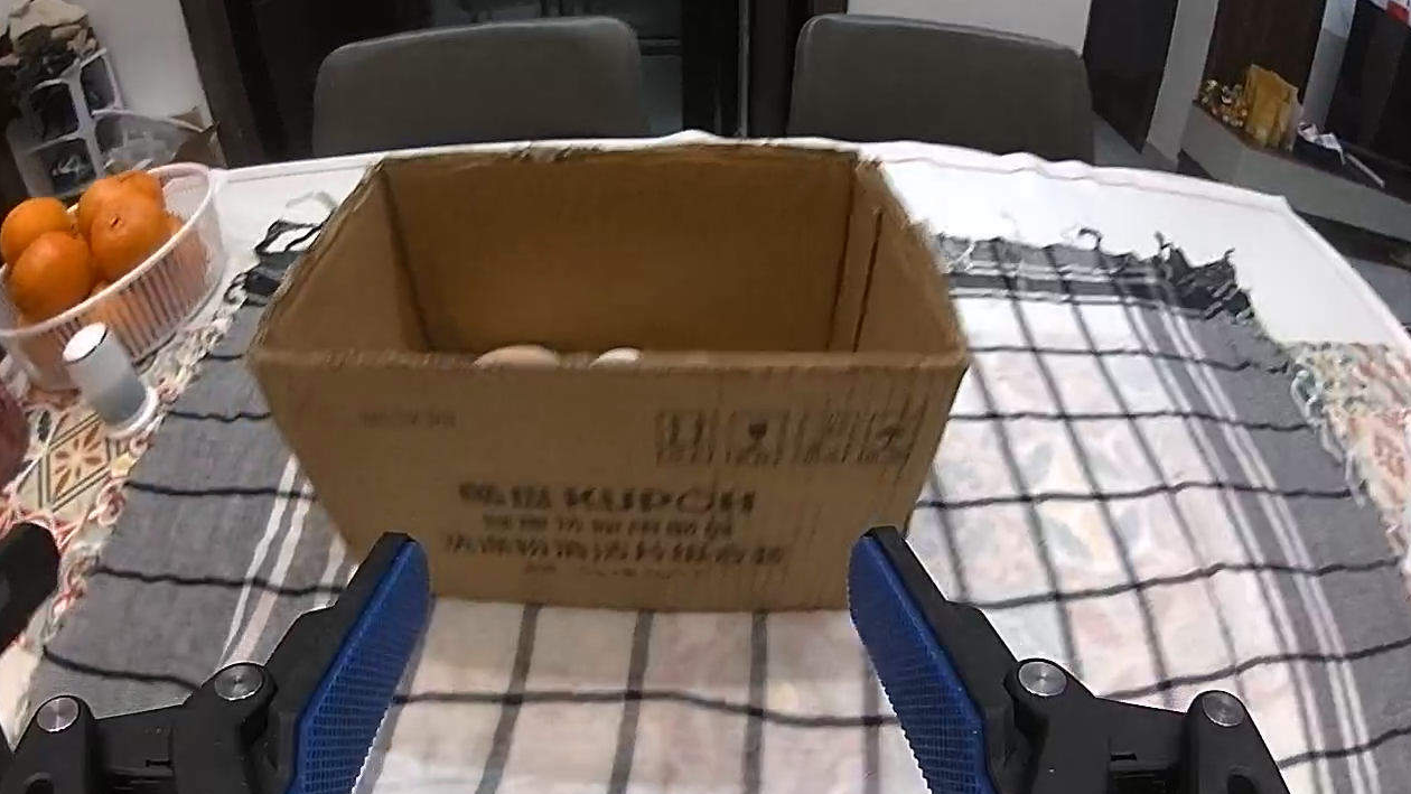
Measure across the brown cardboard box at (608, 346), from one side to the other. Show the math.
Real size ≈ 20.1 cm
Edges: (608, 150), (608, 606)
Size in pixels = 606 - 150 = 456 px
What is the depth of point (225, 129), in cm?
152.9
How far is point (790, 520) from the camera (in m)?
0.234
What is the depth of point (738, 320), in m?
0.357
